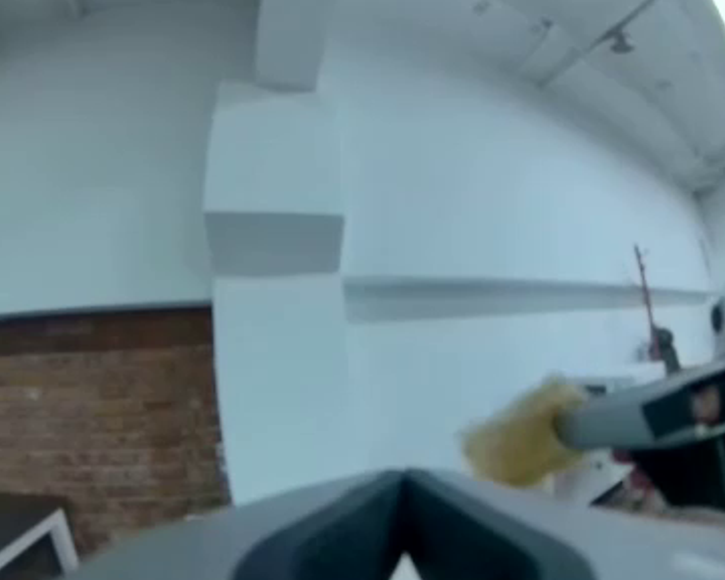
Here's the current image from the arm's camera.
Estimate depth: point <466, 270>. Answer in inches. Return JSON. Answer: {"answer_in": 48.0}
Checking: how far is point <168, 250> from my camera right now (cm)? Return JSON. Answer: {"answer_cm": 92.4}
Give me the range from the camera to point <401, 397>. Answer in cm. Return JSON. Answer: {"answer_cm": 114.2}
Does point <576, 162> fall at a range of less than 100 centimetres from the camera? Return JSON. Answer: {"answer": false}
